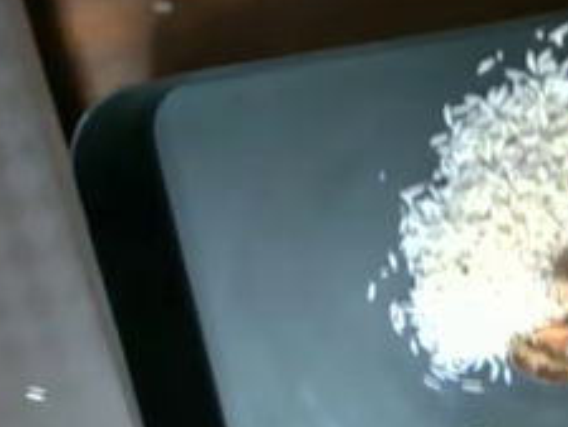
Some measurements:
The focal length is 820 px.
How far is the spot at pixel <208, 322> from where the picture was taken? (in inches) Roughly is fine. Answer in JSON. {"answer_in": 11}
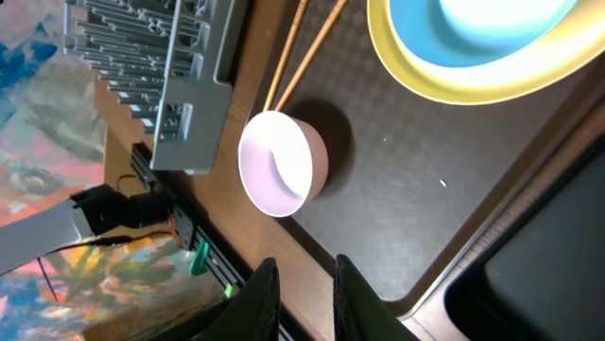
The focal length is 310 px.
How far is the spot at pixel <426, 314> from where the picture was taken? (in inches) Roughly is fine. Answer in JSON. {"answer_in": 12}
